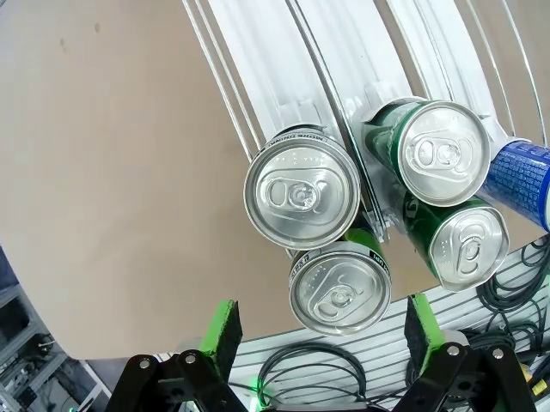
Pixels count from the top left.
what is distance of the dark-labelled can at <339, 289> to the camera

Estimated at 0.154 metres.

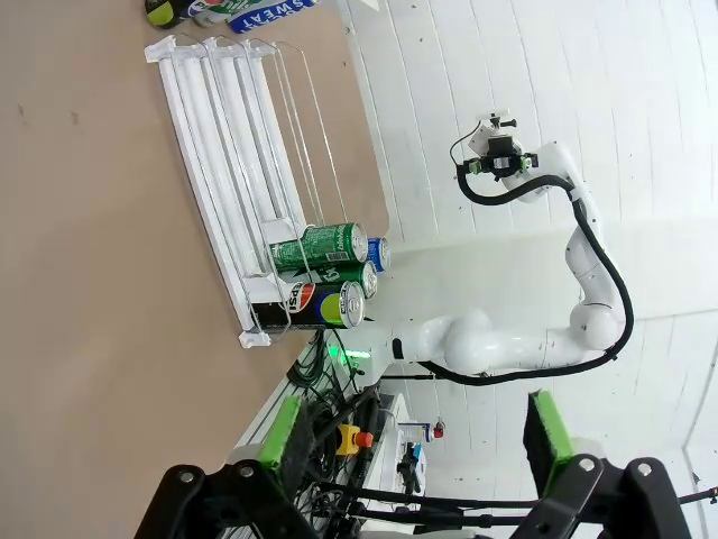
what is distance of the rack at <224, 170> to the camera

Estimated at 0.469 metres.

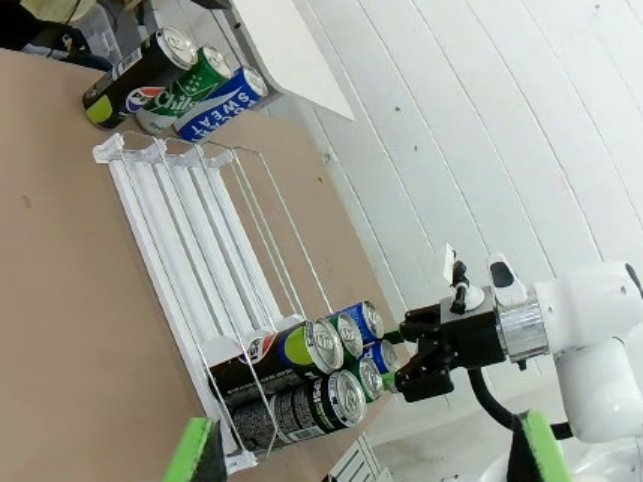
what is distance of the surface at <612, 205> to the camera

Estimated at 1.711 metres.

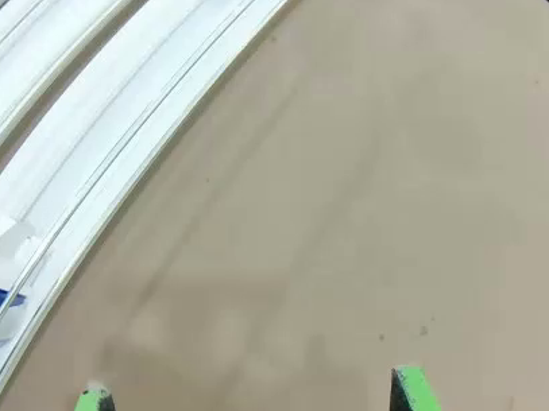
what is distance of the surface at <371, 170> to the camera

Estimated at 0.280 metres.

